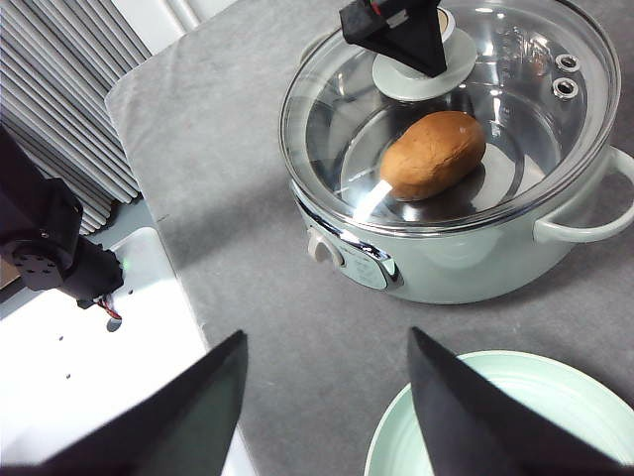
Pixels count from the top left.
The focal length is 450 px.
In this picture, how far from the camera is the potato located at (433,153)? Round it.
The camera's distance to the potato located at (433,153) comes out to 35 centimetres.
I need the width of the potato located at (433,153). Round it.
The potato located at (433,153) has a width of 8 centimetres.
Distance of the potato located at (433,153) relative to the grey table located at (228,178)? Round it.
The Euclidean distance from the grey table located at (228,178) to the potato located at (433,153) measures 29 centimetres.
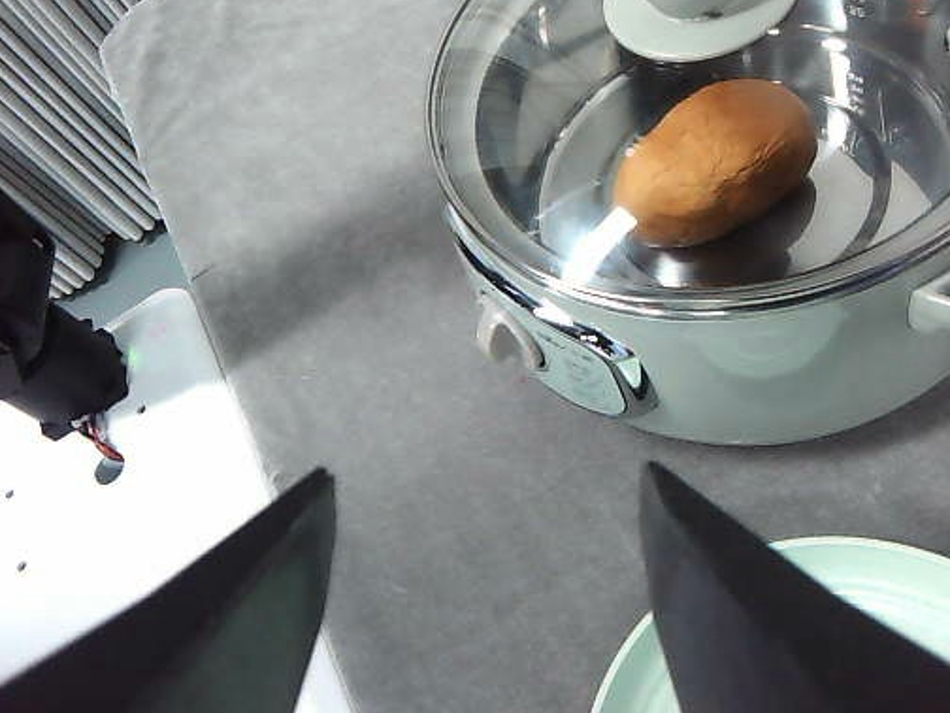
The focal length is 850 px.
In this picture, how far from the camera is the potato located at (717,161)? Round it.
The camera's distance to the potato located at (717,161) comes out to 35 centimetres.
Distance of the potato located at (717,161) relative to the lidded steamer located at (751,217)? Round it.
The Euclidean distance from the lidded steamer located at (751,217) to the potato located at (717,161) measures 4 centimetres.
